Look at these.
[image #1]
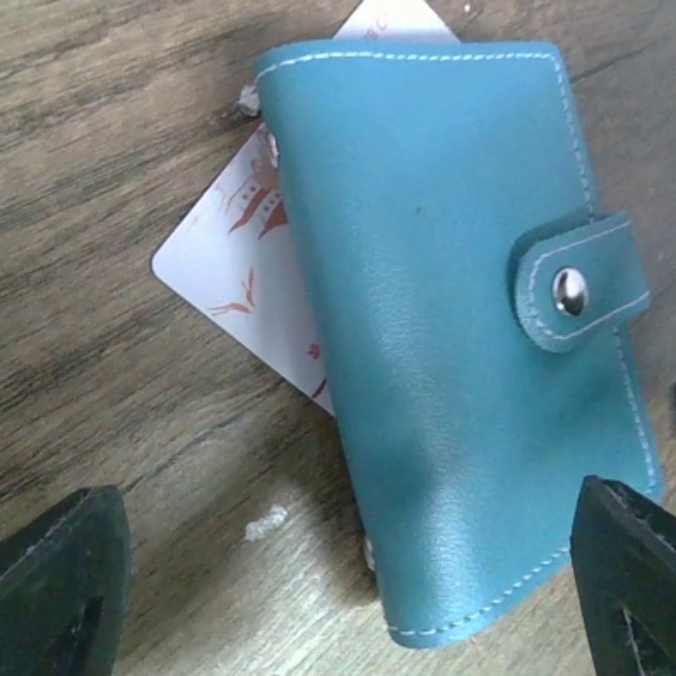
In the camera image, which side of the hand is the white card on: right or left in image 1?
left
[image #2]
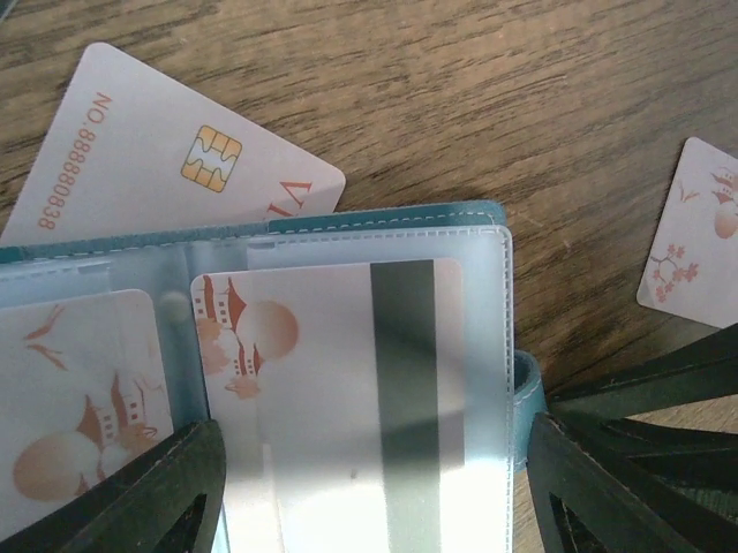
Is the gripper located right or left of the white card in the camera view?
right
